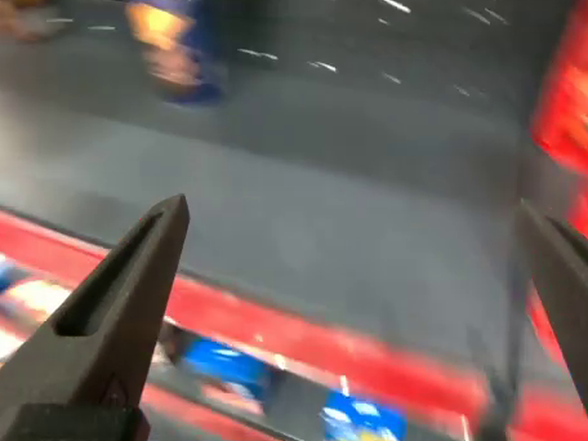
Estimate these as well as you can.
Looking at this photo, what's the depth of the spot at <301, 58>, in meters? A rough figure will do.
0.48 meters
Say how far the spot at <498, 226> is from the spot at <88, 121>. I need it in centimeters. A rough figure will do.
40 centimeters
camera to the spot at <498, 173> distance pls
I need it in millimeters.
356 millimeters
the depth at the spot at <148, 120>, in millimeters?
439 millimeters
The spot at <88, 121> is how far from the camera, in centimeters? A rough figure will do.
44 centimeters
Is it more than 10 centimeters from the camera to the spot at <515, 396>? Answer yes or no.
Yes
